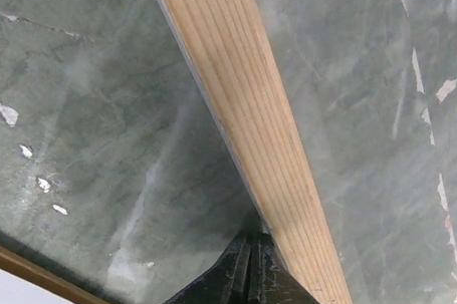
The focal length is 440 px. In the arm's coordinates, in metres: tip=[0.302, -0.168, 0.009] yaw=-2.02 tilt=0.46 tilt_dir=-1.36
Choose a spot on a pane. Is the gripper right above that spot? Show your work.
Pane: at (29, 117)
Going straight down, the gripper lands at: (252, 235)
Offset right in the image ≈ -0.055 m
Offset up in the image ≈ 0.054 m
Image right, in the arm's axes = (cos(yaw), sin(yaw)) = (cos(-2.02), sin(-2.02)) = (-0.434, -0.901)
Image up, in the arm's axes = (-sin(yaw), cos(yaw)) = (0.901, -0.434)
Move = offset right * image right + offset up * image up = -0.055 * (-0.434, -0.901) + 0.054 * (0.901, -0.434) = (0.073, 0.026) m
Target = tip + move = (0.302, -0.168) + (0.073, 0.026) = (0.375, -0.142) m
Distance to move = sqrt(0.073^2 + 0.026^2) = 0.077 m
Lined up (within 0.02 m)? 0.077 >= 0.02, so no
